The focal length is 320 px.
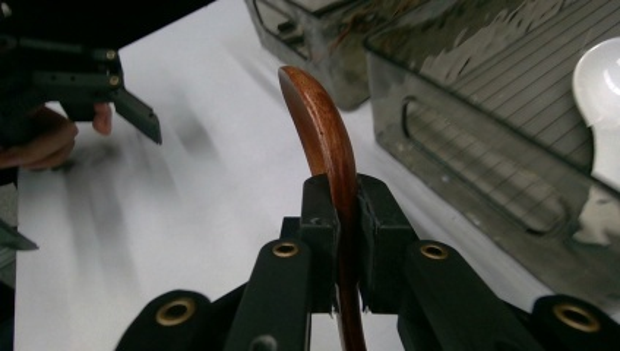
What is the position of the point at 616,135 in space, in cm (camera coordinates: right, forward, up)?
(16.8, 17.3, 2.2)

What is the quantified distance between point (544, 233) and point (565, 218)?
16 millimetres

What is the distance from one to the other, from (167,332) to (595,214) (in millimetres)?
126

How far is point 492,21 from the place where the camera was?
218 mm

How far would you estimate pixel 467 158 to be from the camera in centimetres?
19.7

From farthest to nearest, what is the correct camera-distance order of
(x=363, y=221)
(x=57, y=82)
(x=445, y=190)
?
(x=57, y=82) → (x=445, y=190) → (x=363, y=221)

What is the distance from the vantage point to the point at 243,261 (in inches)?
7.59

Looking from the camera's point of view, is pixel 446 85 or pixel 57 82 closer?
pixel 57 82

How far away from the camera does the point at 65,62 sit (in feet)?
0.68

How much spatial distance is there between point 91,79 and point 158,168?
80 mm

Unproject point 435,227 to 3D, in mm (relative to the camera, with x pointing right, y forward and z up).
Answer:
(70, 177, -29)

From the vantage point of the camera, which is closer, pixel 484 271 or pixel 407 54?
pixel 484 271

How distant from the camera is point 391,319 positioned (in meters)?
0.15

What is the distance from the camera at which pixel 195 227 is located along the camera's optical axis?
216mm

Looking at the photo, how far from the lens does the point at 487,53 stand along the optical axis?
9.38 inches

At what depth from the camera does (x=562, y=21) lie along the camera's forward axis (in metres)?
0.25

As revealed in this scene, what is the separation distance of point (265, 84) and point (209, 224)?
0.14m

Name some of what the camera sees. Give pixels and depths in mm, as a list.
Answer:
- wooden spoon (322, 125): 85 mm
